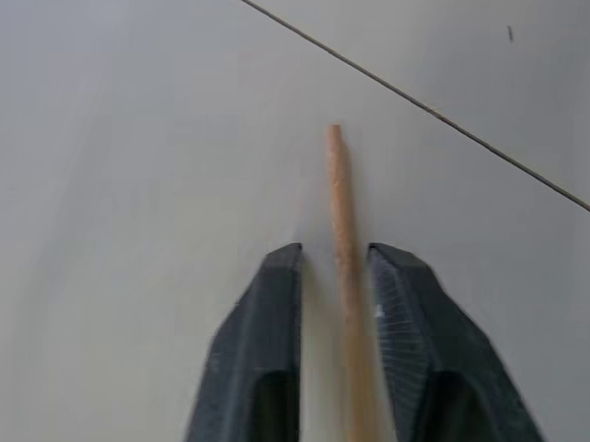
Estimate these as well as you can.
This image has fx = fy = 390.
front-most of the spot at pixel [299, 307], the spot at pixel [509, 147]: spot at pixel [299, 307]
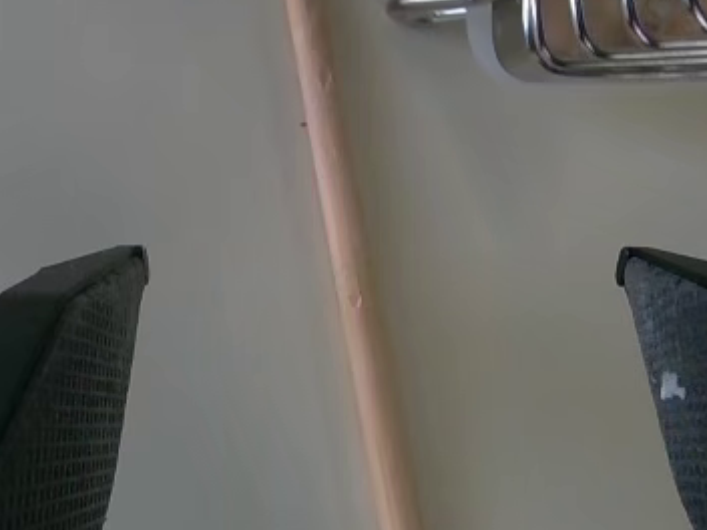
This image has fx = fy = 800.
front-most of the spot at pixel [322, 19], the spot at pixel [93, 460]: spot at pixel [93, 460]
